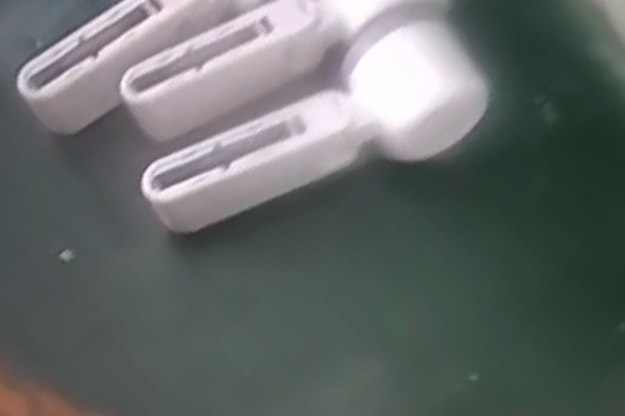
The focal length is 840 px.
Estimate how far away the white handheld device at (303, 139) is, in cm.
40.9
